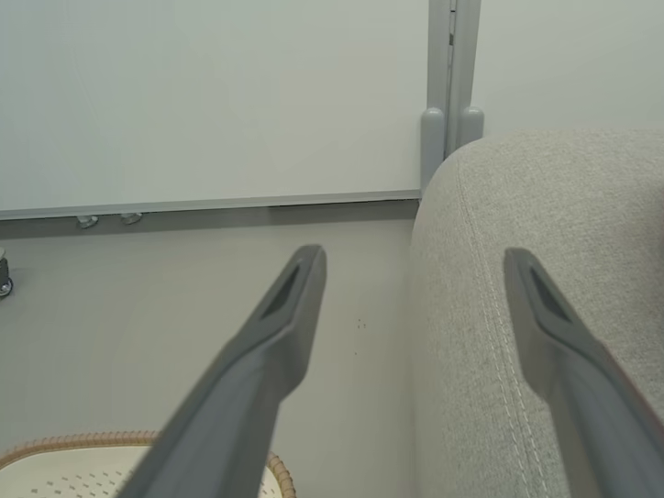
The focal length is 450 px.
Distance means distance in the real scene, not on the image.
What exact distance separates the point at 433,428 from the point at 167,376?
1.592 ft

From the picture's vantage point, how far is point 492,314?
266 millimetres

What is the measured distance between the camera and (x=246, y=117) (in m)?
0.75

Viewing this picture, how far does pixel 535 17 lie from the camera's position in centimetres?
61.0

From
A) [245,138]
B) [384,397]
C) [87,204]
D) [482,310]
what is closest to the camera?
[482,310]

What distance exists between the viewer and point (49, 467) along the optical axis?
1.456 ft

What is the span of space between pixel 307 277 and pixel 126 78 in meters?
0.74

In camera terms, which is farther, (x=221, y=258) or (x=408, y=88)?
(x=221, y=258)

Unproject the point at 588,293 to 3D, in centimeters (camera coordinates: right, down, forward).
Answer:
(14.5, 2.6, 24.0)

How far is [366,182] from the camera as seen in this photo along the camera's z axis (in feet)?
2.67

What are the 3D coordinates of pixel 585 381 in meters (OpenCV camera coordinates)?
(0.044, 0.023, 0.075)

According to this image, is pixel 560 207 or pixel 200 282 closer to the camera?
pixel 560 207

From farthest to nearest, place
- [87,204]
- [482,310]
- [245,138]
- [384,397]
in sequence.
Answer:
[87,204]
[245,138]
[384,397]
[482,310]

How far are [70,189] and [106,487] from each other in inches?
22.35

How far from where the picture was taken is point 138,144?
0.79 meters

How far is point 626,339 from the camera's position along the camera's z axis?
0.694ft

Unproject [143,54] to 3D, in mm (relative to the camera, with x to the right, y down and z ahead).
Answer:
(-279, -290, 690)

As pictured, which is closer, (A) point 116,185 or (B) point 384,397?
(B) point 384,397

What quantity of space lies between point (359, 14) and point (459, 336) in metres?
0.53

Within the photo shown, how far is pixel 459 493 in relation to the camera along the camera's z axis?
0.769ft

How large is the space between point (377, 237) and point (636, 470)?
0.78 metres

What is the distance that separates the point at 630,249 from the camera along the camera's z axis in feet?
0.83

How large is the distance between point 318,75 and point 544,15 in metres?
0.35
